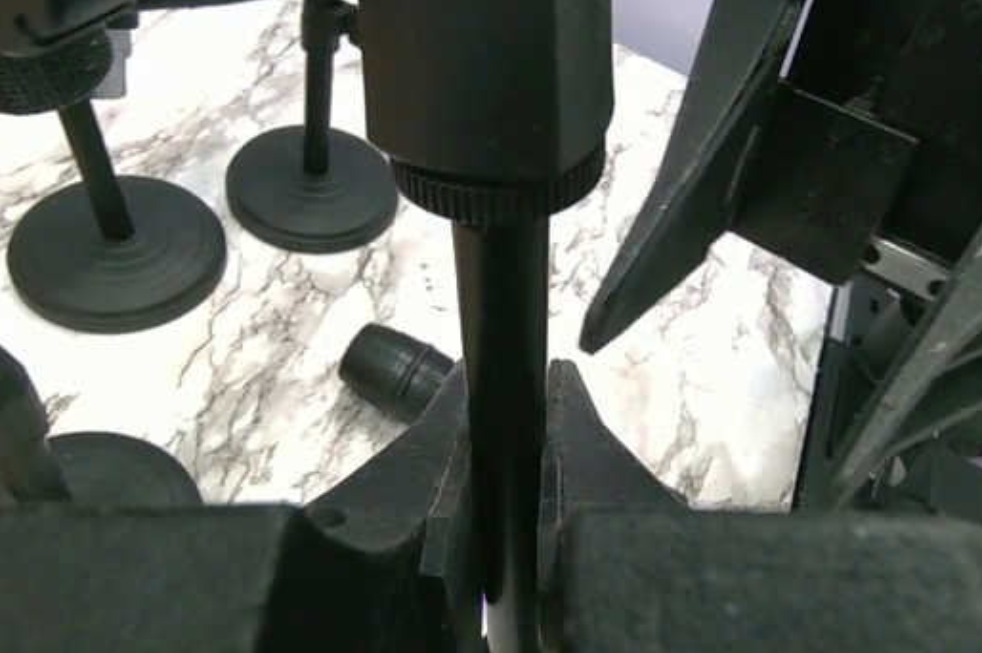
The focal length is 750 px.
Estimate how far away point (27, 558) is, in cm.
3.3
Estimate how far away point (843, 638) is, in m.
0.031
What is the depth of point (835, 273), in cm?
21.2
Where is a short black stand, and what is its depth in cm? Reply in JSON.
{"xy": [113, 254], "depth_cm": 41.8}
